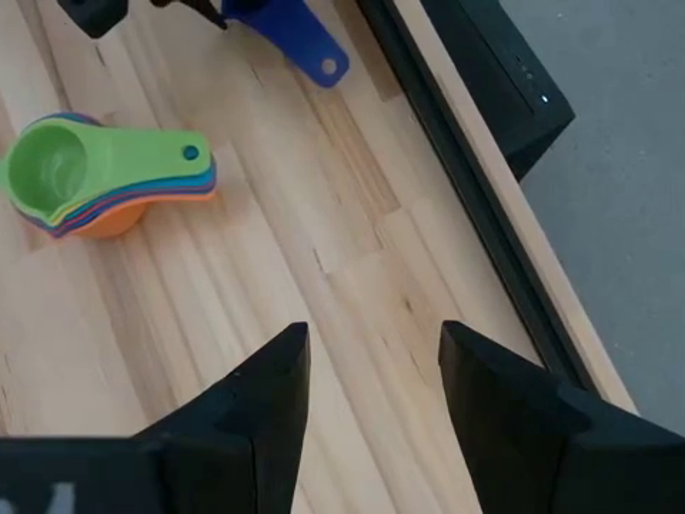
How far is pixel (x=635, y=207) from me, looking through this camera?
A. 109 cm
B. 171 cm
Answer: A.
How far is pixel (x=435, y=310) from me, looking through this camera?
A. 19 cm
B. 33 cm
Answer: B.
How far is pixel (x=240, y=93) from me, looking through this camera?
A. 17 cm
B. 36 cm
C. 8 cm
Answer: B.
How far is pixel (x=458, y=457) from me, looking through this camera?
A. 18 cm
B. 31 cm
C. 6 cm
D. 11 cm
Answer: B.
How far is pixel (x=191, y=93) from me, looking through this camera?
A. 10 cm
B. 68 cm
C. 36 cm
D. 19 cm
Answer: C.
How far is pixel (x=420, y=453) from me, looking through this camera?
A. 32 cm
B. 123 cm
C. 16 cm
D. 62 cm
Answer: A.
